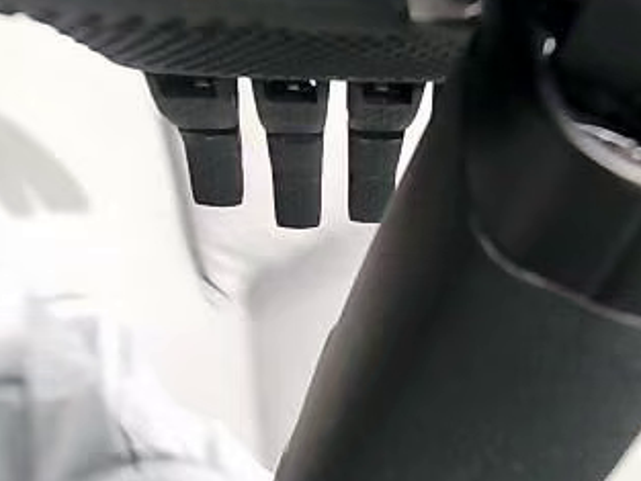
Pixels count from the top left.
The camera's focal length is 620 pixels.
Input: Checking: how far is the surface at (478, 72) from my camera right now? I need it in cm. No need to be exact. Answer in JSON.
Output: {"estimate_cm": 6}
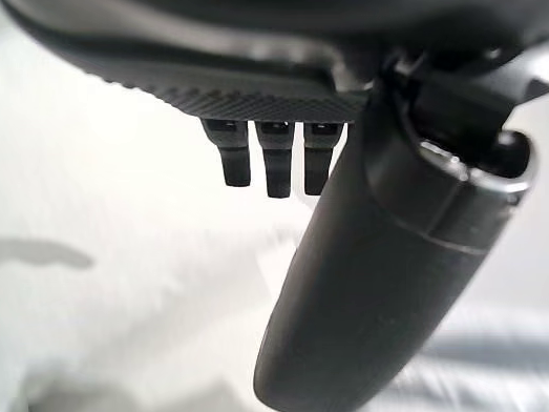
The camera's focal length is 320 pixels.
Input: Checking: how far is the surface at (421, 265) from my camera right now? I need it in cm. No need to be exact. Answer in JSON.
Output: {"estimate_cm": 6}
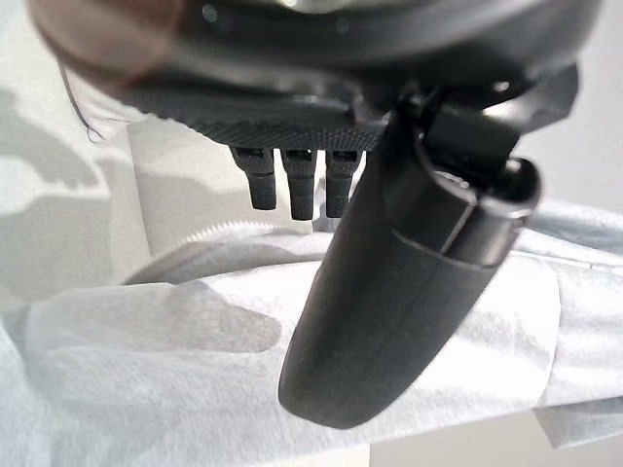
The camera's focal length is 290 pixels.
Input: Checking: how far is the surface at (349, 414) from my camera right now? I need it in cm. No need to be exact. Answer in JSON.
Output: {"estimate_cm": 9}
